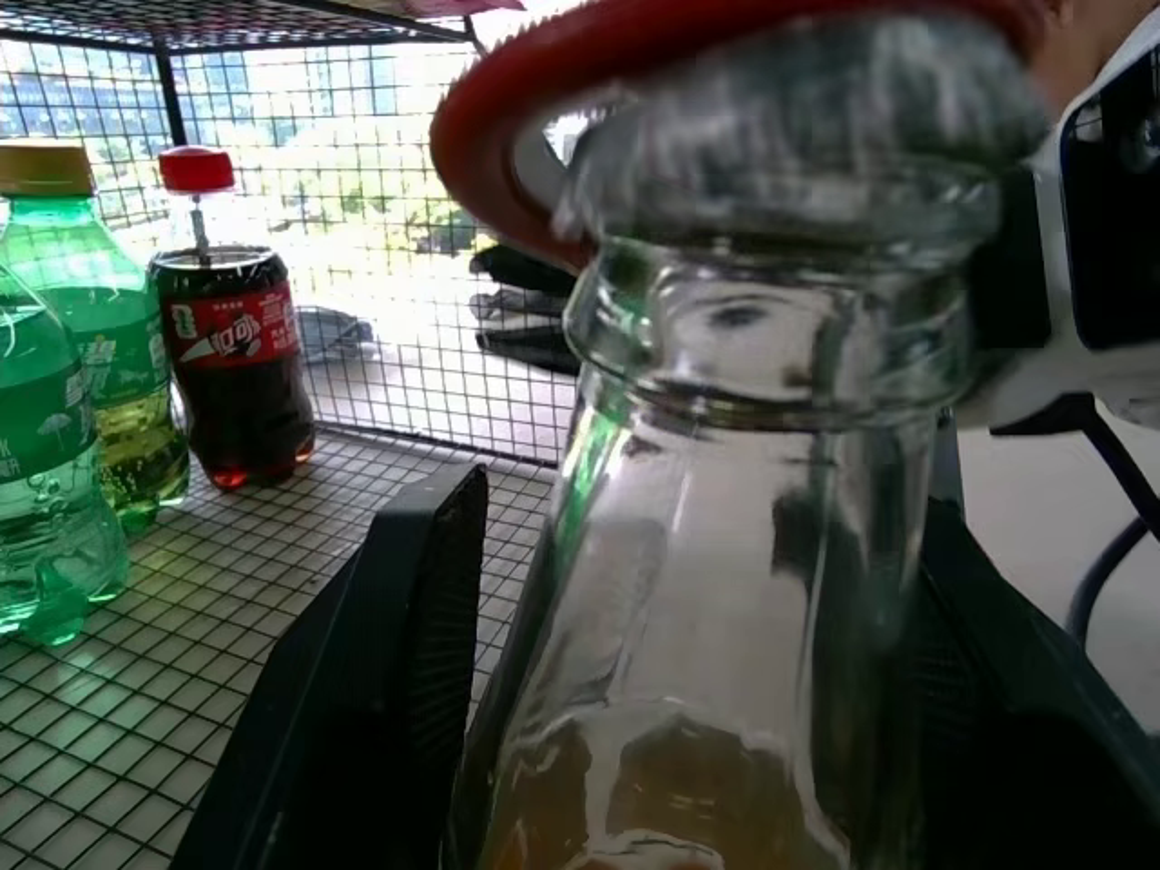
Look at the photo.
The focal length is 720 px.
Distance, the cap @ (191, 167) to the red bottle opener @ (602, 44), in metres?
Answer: 0.31 metres or so.
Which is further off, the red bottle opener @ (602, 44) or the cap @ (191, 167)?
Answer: The more distant is the cap.
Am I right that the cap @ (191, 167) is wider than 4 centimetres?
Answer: no
